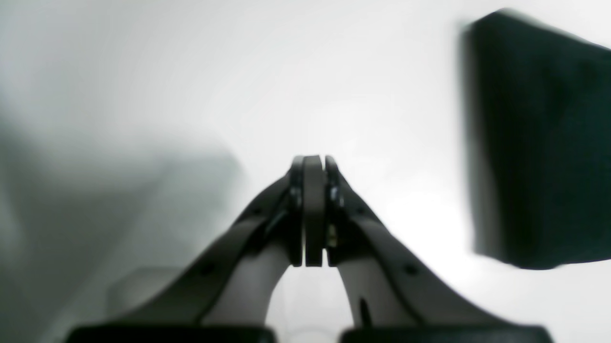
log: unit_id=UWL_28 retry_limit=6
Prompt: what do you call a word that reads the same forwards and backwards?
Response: it's called a palindrome.

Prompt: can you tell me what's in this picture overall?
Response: a black gripper pokes in from the bottom over a plain white surface. there's a blurry dark item on the right, and soft grey shadows spread across the left side.

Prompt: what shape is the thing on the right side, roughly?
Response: the part in view is roughly a four-sided block shape with soft edges, cut off by the edge of the photo.

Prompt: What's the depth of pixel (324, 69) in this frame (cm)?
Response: roughly 16.8 cm

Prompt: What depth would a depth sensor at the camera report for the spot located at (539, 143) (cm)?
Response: roughly 17.6 cm

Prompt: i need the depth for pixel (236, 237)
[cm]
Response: roughly 7.4 cm

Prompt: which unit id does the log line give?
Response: UWL_28

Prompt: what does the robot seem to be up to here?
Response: maybe picking something up, hard to be sure

